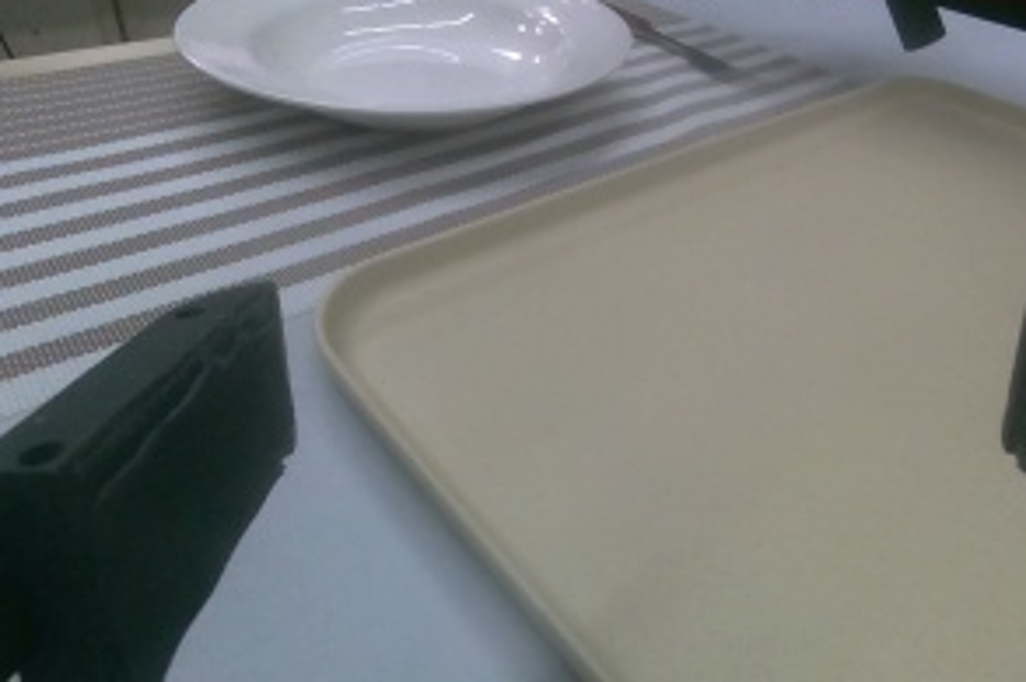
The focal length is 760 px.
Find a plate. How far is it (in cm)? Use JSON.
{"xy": [400, 43], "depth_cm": 41.7}
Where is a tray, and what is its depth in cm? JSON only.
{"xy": [677, 368], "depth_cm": 22.8}
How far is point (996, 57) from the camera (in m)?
0.511
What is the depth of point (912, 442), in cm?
21.1
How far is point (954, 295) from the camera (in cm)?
27.2
